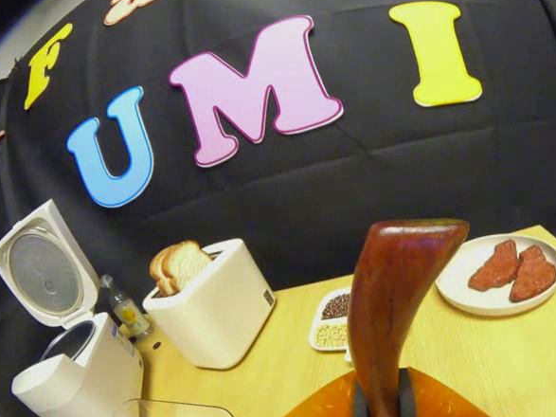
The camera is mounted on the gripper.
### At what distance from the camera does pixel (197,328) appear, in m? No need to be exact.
about 0.43 metres

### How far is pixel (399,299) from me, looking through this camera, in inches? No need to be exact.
about 3 inches

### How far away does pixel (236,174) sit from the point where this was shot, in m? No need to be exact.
about 0.72 metres

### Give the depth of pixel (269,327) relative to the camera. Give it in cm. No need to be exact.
about 53 centimetres

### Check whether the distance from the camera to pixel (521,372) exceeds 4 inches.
yes

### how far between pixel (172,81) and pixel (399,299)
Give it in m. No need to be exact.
about 0.80 metres

